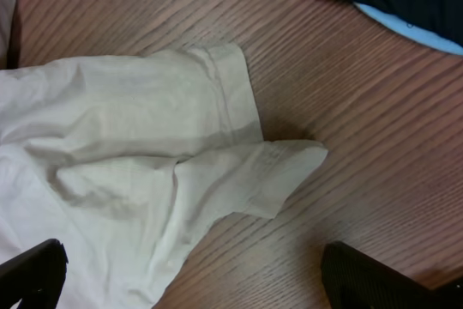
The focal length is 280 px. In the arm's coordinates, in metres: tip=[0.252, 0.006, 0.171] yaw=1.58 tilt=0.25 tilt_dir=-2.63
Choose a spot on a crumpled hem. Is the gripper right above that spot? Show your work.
Crumpled hem: pixel (279, 172)
Where the gripper would land: (217, 150)
Offset right in the picture: about 0.060 m
Offset up in the picture: about -0.018 m
Picture right, in the arm's axes = (cos(yaw), sin(yaw)) = (cos(1.58), sin(1.58)) = (-0.009, 1.000)
Picture up, in the arm's axes = (-sin(yaw), cos(yaw)) = (-1.000, -0.009)
Move = offset right * picture right + offset up * picture up = 0.060 * (-0.009, 1.000) + (-0.018) * (-1.000, -0.009) = (0.017, 0.060) m
New position = tip + move = (0.252, 0.006) + (0.017, 0.060) = (0.269, 0.066) m
Distance to move = sqrt(0.017^2 + 0.060^2) = 0.062 m
Lined up (within 0.02 m)? 0.062 >= 0.02, so no
